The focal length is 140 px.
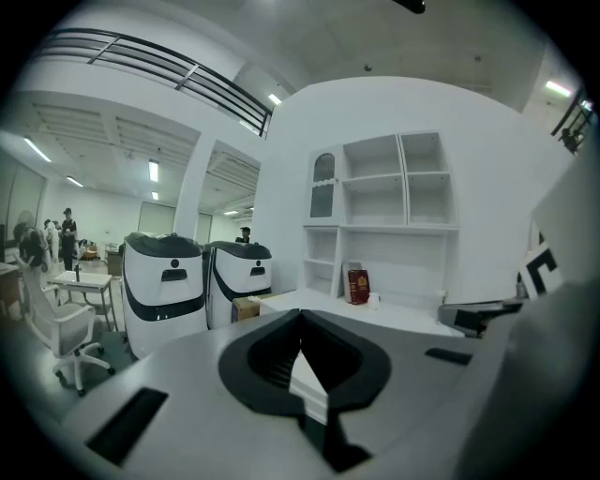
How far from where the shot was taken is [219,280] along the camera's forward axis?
1.11 m

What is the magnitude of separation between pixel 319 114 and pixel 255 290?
2.21 metres

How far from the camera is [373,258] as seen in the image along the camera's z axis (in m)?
1.00

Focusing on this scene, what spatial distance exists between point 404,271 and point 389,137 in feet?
3.13

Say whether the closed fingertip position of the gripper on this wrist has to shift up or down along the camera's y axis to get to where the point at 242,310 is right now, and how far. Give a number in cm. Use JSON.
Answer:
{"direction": "down", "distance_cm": 42.2}

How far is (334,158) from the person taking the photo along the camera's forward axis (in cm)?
100.2

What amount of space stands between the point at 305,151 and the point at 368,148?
33.33 inches

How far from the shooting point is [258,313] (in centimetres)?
90.7

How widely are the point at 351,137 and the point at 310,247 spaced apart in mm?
1164

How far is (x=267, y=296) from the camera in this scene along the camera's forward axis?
107.7 cm

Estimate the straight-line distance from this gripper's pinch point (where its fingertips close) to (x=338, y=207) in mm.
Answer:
919

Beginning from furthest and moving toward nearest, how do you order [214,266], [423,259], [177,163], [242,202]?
[242,202]
[177,163]
[214,266]
[423,259]

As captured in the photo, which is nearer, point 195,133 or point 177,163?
point 195,133

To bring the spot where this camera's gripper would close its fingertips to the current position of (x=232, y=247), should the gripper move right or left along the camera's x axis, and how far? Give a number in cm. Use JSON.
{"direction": "left", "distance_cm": 60.7}

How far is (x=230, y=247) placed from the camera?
1179 millimetres

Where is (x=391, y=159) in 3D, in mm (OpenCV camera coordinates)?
(753, -646, 951)

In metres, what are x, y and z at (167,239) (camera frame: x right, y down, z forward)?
(-0.828, 0.005, 0.701)

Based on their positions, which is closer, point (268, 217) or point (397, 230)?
point (397, 230)

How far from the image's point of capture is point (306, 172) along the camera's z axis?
150.7 cm

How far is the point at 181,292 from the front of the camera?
750mm

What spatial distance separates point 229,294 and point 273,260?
2.348ft

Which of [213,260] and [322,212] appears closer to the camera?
[322,212]

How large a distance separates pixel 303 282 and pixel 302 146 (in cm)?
158.4

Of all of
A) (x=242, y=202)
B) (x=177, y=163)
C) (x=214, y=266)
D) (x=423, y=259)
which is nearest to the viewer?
(x=423, y=259)

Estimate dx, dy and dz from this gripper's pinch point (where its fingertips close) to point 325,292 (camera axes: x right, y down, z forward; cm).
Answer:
(20.9, 38.4, 99.7)

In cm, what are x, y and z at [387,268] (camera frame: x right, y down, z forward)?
(64.6, 21.9, 92.8)

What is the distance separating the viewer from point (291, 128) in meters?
1.79
